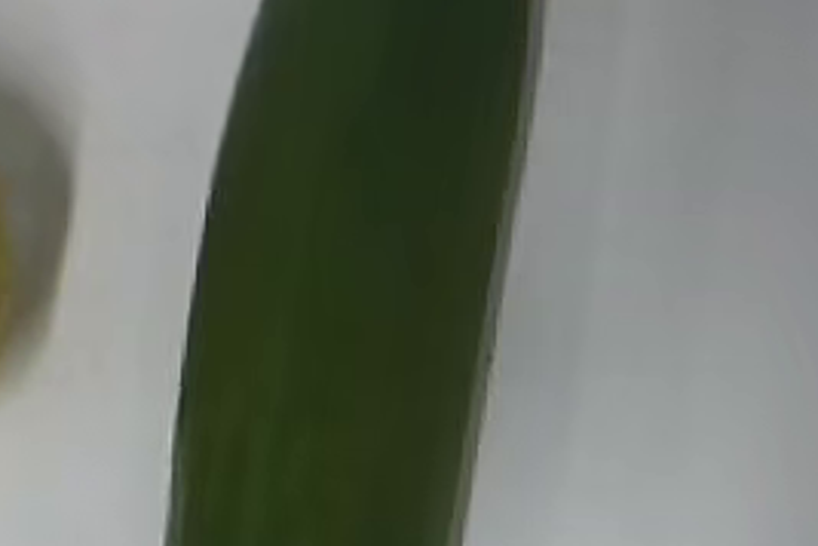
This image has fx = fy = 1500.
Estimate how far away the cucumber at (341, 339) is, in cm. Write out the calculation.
Real size ≈ 4.7 cm
Opposite edges: (192, 317), (486, 361)
Size in pixels = sqrt((486 - 192)^2 + (361 - 317)^2) = 297 px
Depth = focal length * real size / size in pixels = 1500 * 4.7 / 297 = 23.7 cm
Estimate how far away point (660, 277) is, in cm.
25.4
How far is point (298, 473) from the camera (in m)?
0.22
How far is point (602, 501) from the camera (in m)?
0.26
